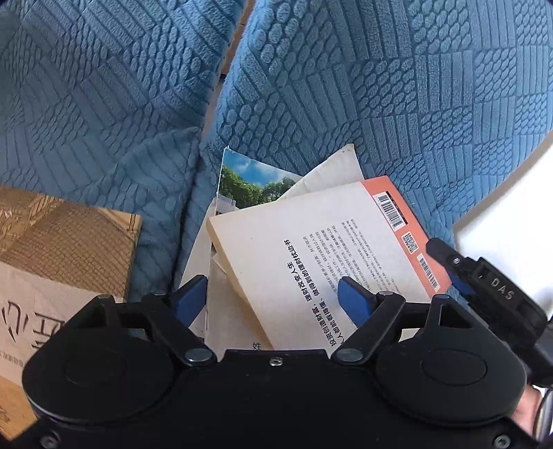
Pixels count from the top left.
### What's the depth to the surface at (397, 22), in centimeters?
12.9 cm

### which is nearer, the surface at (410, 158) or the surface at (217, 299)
The surface at (217, 299)

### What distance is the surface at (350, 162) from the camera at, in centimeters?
25.3 cm

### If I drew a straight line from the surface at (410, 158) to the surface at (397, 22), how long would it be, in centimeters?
14.7 cm

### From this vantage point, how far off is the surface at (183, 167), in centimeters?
20.7 cm

